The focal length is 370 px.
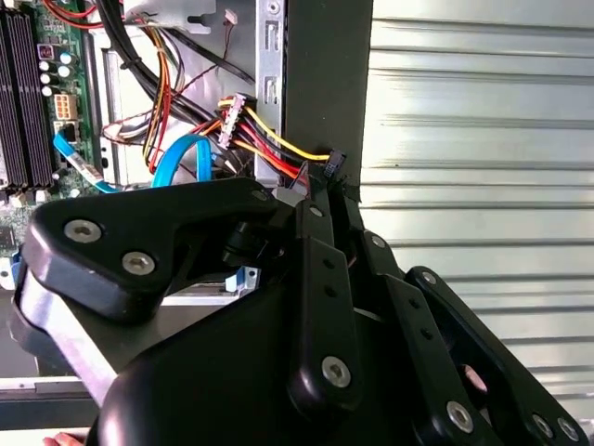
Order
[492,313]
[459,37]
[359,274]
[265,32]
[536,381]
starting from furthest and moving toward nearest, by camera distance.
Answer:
1. [492,313]
2. [459,37]
3. [265,32]
4. [359,274]
5. [536,381]

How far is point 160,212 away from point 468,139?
1.104 feet

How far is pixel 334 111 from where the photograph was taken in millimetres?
168

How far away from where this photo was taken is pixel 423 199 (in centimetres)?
36.0

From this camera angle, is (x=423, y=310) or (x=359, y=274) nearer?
(x=423, y=310)

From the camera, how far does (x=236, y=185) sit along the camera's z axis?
0.113 meters

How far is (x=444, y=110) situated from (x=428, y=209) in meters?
0.095

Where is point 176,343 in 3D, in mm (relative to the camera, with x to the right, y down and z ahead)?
(-21, 21, 64)

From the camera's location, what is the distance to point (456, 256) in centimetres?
38.0

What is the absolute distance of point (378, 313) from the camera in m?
0.099

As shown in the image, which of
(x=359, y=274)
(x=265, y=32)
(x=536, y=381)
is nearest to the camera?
(x=536, y=381)

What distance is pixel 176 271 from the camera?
0.095 metres

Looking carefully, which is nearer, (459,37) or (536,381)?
(536,381)

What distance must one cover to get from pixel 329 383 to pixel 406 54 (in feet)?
1.080

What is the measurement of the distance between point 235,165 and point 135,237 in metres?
0.207

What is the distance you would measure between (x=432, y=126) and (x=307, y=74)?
221 millimetres

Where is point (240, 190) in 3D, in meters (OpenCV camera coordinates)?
(-0.017, -0.009, 0.111)

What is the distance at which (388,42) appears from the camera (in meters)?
0.321

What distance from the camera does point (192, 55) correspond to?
0.306 metres

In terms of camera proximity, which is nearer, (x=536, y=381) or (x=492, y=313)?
(x=536, y=381)

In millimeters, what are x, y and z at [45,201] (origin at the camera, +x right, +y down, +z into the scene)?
(-214, -17, 312)

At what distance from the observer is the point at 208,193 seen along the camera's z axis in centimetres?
10.2

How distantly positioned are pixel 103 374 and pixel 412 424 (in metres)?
0.057
